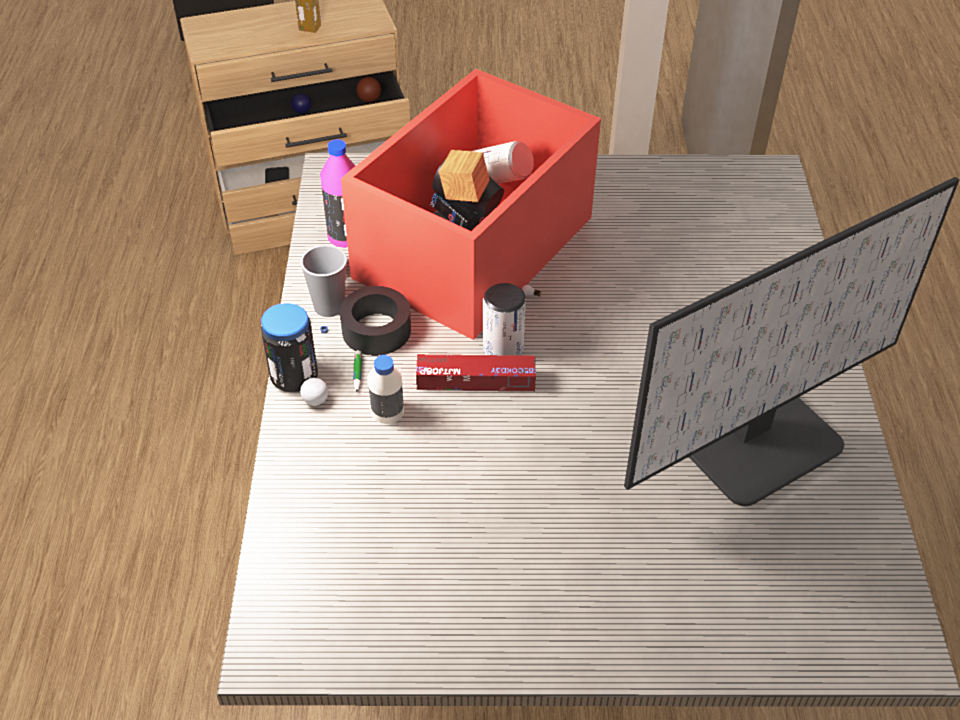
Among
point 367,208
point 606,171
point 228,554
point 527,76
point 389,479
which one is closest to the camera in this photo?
point 389,479

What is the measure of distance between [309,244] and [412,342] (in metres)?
0.310

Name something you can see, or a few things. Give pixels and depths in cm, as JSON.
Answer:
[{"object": "bottle", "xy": [385, 391], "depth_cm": 176.3}]

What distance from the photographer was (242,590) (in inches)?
63.60

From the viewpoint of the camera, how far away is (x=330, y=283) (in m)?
1.909

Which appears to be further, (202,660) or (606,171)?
(202,660)

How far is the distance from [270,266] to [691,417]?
1868mm

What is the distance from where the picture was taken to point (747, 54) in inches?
109.93

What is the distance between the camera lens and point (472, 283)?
6.064ft

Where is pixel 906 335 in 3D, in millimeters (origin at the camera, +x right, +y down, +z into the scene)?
(1114, -64, 3060)

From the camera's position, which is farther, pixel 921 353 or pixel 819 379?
pixel 921 353

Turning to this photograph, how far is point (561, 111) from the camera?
6.618ft

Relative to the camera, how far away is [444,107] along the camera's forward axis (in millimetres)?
2031

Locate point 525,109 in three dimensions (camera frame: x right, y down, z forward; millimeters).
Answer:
(80, -441, 2064)

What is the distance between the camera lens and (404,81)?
3834 millimetres

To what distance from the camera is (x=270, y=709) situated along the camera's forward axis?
234.4 cm

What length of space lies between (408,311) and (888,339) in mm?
757

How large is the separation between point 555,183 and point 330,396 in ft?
1.684
